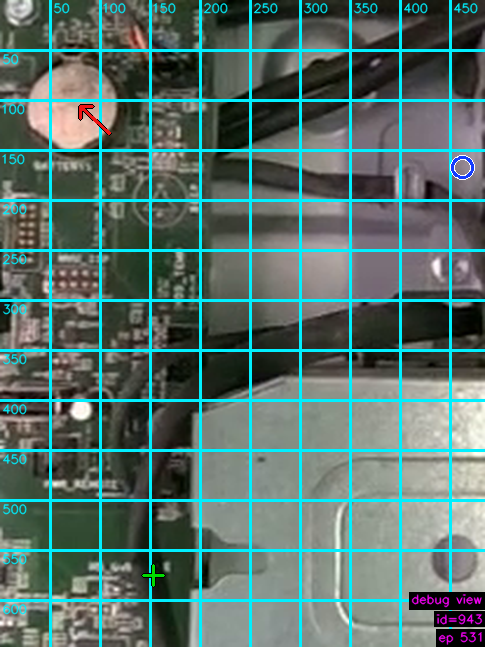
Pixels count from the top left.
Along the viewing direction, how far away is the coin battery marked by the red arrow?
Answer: 8.2 in.
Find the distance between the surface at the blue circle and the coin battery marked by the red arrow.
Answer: 3.6 in.
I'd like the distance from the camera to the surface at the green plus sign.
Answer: 7.9 in.
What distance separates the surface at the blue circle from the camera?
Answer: 8.7 in.
